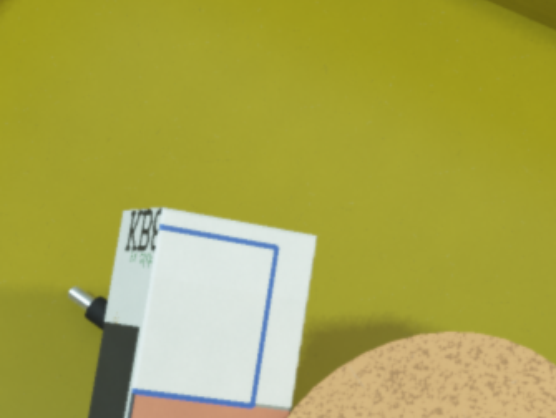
The camera sees point 472,88 at a depth of 55.6 cm.
Measured from the camera, point 204,138 is 55.6 cm away.
The camera is separated from point 203,329 by 40.3 cm.
Along the optical axis, point 321,319 is offset behind point 188,244 by 11.3 cm.
In camera coordinates, point 258,123 has a depth of 55.7 cm.
In camera coordinates, point 417,118 has a depth of 55.1 cm.
